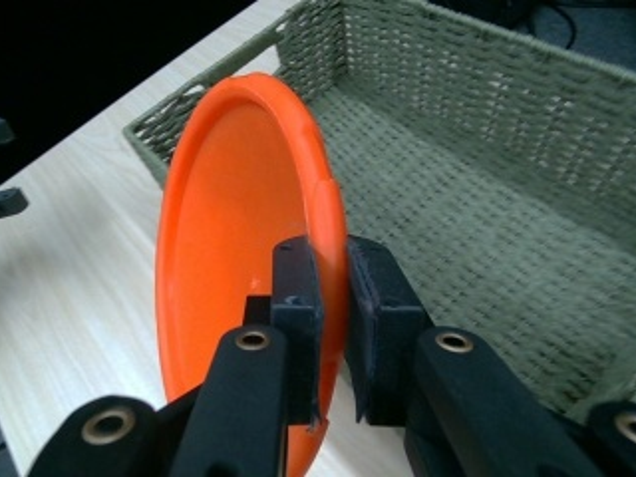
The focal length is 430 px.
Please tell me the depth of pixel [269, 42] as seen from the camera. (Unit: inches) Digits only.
16.0
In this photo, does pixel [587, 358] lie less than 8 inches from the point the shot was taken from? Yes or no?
No
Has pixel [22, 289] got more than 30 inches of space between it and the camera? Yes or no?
No
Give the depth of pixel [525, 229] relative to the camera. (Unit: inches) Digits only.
14.9
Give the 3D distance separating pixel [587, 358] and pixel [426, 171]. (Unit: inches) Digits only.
7.9
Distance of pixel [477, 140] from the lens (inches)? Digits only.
16.8
